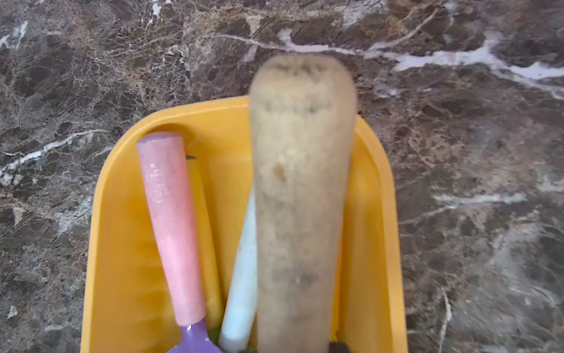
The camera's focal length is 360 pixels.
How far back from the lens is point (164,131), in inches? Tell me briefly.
It's roughly 7.8 inches from the lens.

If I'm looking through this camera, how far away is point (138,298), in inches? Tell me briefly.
I'd estimate 8.6 inches.

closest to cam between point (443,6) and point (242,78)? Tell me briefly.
Closer: point (443,6)

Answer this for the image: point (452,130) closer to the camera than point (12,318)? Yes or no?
Yes.

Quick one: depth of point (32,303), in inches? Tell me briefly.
It's 11.4 inches away.

